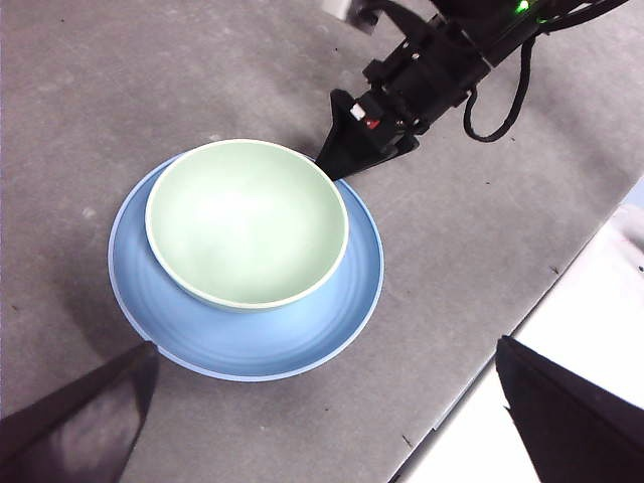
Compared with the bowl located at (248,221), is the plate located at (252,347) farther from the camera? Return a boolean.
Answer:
False
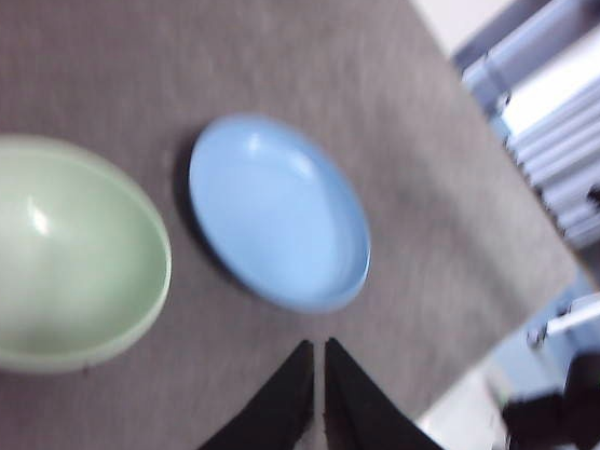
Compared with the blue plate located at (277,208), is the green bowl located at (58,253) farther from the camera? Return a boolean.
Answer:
False
